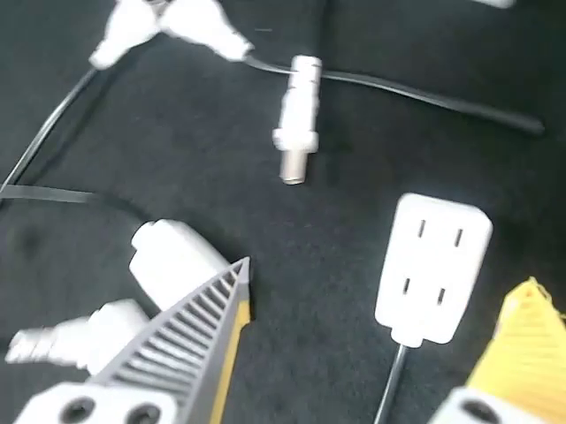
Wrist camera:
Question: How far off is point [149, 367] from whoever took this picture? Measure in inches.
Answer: 3.3

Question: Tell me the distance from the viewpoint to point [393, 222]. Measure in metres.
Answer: 0.167

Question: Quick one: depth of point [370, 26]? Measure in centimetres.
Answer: 17.5

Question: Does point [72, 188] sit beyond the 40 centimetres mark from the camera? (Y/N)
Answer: N

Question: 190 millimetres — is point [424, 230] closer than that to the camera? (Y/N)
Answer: Y

